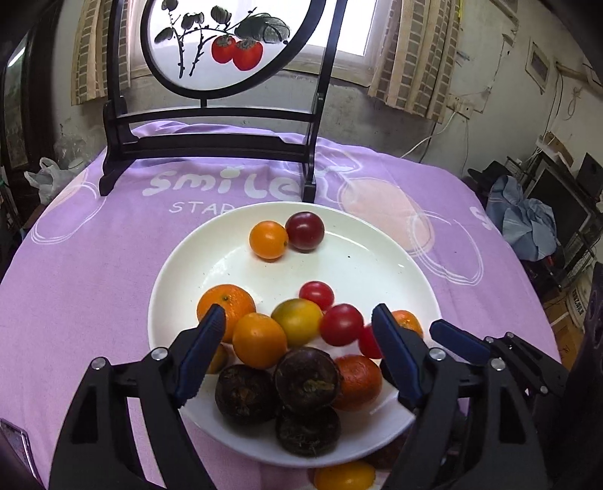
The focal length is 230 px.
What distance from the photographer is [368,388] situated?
13.2 centimetres

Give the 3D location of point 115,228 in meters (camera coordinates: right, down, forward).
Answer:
(-0.234, -0.025, 0.229)

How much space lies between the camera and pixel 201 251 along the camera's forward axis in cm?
21.2

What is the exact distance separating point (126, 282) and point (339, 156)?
416 mm

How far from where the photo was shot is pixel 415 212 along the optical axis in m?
0.34

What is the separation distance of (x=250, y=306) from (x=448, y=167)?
1286 millimetres

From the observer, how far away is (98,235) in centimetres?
21.6

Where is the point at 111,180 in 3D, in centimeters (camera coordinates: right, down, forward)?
(-31.9, -11.6, 28.9)

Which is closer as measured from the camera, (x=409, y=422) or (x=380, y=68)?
(x=409, y=422)

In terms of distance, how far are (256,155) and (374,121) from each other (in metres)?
0.79

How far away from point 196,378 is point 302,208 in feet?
0.73

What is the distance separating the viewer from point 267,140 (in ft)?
1.10

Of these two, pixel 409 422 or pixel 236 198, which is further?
pixel 236 198

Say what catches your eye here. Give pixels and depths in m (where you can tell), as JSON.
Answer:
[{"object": "white plate", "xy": [377, 264], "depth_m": 0.252}, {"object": "purple cloth", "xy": [94, 264]}]

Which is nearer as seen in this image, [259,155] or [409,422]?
[409,422]

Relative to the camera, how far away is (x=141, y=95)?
0.68m

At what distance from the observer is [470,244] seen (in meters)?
0.32

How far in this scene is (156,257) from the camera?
0.22m
